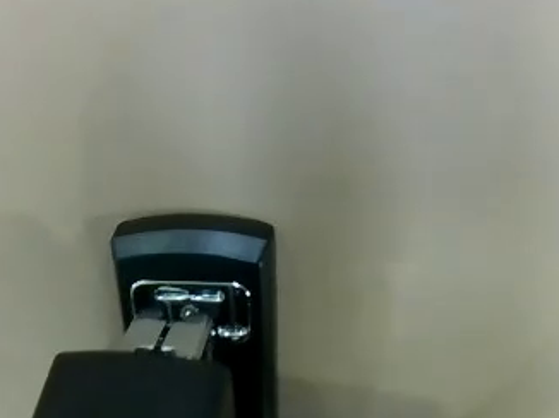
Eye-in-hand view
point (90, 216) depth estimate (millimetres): 126
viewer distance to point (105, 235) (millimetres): 127
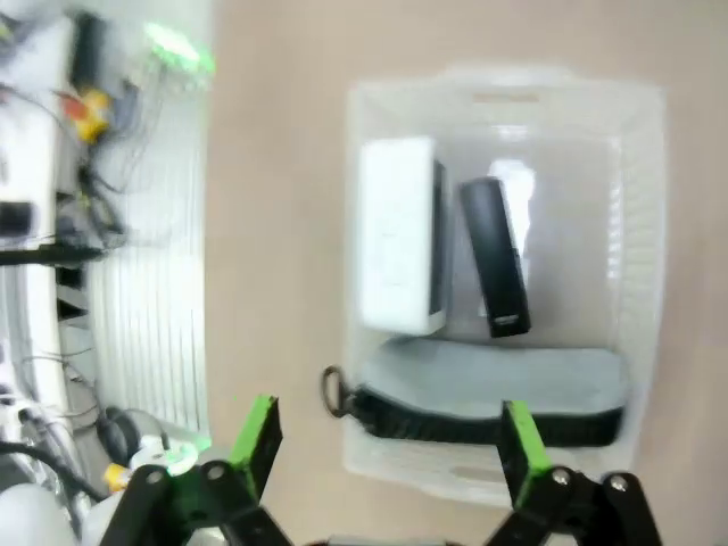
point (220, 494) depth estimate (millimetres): 83
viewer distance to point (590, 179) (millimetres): 265
